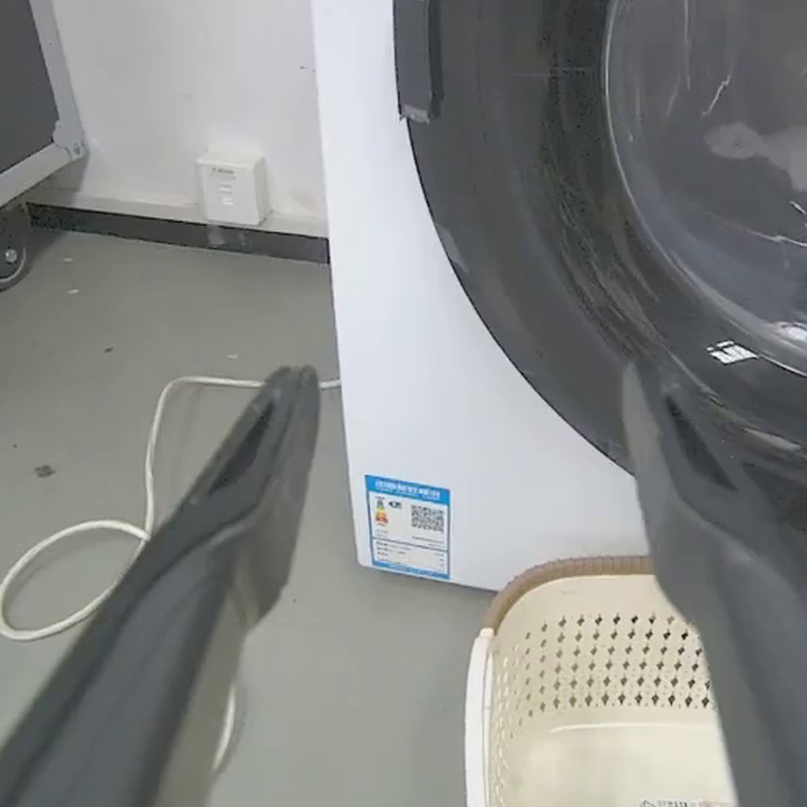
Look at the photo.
If pixel size alone were used to judge real size, would that method underestimate or overestimate the printed notice relative to the wall socket?
[A] overestimate
[B] underestimate
-> A
Suppose the left side of the image were blacked out. Would the wall socket be hidden?
[A] yes
[B] no
-> A
To bring the wall socket horizontally closer to the printed notice, is moving it leftward in the image the wrong way?
[A] yes
[B] no
-> A
If the camera moved only as far as the wall socket is away, would it still fall short of the printed notice?
[A] no
[B] yes
-> A
